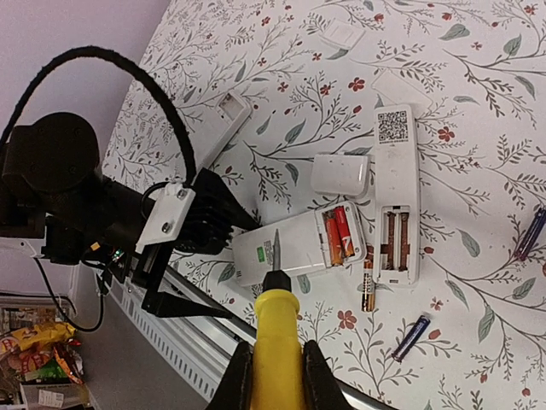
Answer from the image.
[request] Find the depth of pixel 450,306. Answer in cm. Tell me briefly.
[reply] Roughly 19.4 cm from the viewpoint.
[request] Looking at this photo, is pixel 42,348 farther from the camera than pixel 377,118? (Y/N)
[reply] Y
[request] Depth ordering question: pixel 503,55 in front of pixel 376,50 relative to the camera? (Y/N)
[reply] Y
